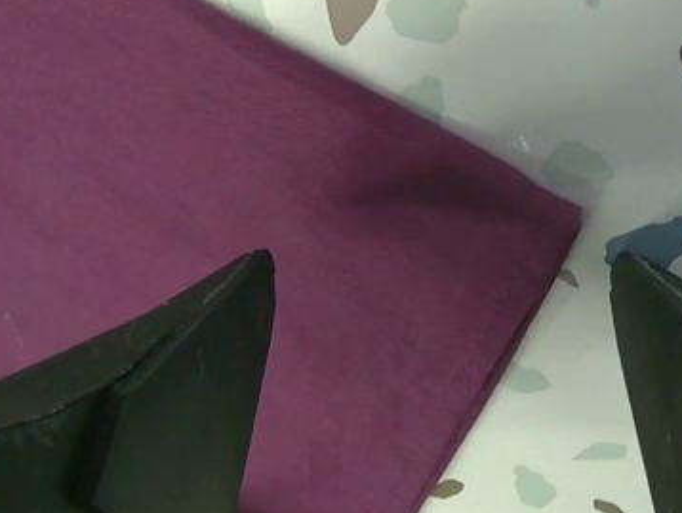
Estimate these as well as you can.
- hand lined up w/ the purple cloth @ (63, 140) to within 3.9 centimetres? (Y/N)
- N.
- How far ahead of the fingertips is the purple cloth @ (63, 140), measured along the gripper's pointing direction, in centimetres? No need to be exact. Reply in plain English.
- Only counting the approach direction, the purple cloth @ (63, 140) is forward of the fingertip plane by 5 centimetres.
